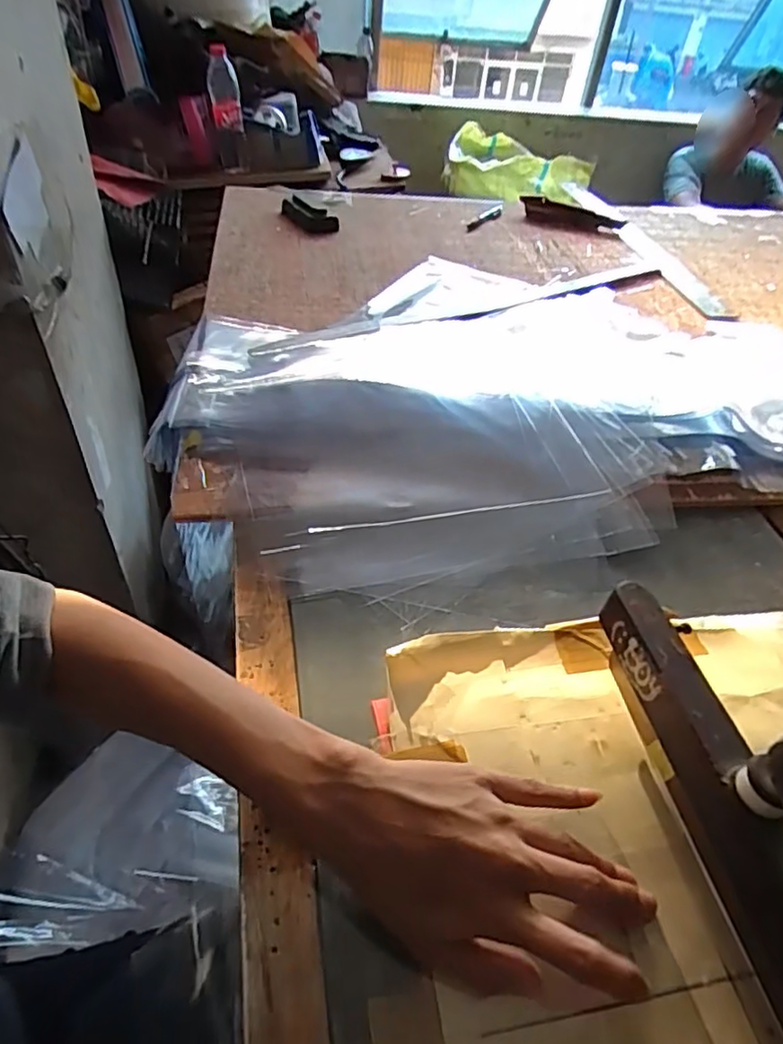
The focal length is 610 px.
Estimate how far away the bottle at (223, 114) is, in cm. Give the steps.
Edges: (215, 43), (238, 170)
Actual span ≈ 27.8 cm
Apparent span = √((238 - 215)² + (170 - 43)²) = 129 px
Depth = focal length × actual span / apparent span = 610 × 27.8 / 129 = 131.5 cm
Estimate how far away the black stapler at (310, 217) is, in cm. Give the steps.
Edges: (281, 205), (338, 231)
Actual span ≈ 9.1 cm
Apparent span = √((338 - 281)² + (231 - 205)²) = 63 px
Depth = focal length × actual span / apparent span = 610 × 9.1 / 63 = 88.1 cm
